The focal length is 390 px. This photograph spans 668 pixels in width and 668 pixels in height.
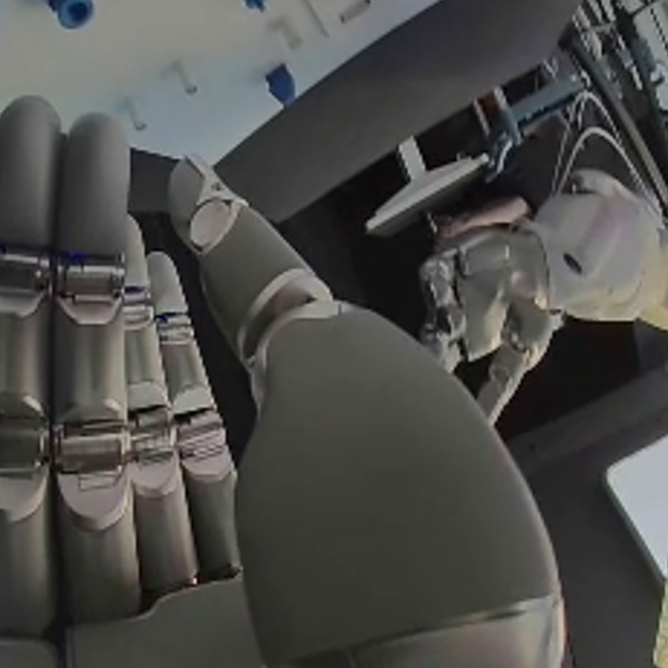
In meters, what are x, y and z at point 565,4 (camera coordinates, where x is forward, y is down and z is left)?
(0.408, -0.342, -0.318)

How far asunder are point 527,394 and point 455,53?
2798 millimetres

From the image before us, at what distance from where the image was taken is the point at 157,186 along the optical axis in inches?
14.04

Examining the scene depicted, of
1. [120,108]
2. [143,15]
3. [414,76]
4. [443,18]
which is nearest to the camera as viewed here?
[143,15]

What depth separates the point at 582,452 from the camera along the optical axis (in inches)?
94.25

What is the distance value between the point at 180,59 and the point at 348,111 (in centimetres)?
27.2

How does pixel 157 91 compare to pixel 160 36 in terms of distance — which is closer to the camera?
pixel 160 36

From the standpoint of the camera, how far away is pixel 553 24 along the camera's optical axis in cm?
46.0

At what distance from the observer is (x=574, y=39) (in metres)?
0.557

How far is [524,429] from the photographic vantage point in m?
2.816

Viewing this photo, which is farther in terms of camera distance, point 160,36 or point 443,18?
point 443,18

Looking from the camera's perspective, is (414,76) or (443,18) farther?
(414,76)

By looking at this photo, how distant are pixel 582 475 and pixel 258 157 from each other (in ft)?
8.589

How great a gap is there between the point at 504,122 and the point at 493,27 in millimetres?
1085

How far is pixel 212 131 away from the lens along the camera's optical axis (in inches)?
12.53

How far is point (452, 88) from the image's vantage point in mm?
547

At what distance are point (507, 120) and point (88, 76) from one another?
1451 mm

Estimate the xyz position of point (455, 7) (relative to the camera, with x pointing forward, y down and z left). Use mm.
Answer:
(322, -248, -125)

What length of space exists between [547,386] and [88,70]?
10.576 feet

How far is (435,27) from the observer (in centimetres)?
34.4

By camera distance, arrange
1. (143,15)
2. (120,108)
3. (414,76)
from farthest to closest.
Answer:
(414,76) > (120,108) > (143,15)

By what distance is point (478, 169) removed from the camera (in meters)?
1.573

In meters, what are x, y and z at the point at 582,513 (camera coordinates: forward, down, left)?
(1.978, 0.806, -1.484)
